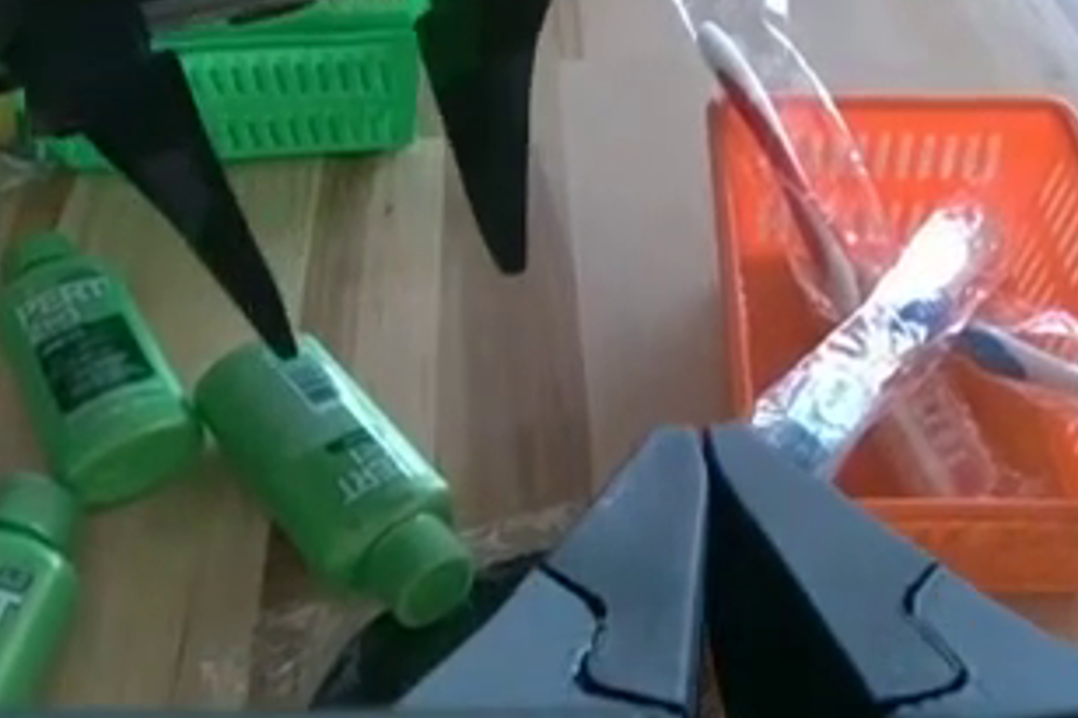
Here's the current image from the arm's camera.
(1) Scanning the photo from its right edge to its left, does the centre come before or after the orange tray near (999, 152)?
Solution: after
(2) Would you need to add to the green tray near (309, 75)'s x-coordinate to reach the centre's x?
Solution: yes
